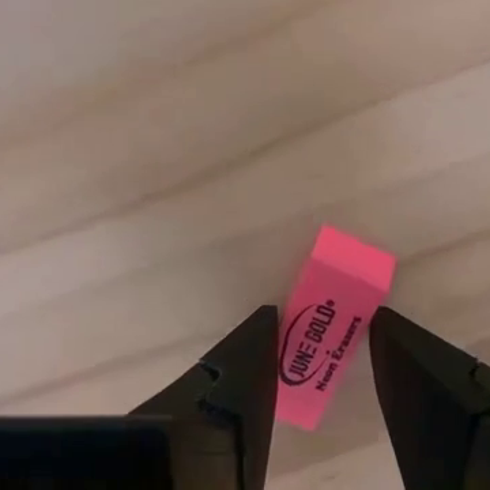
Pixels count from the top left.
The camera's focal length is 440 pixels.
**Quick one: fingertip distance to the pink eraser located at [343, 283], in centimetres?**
1.6 centimetres.

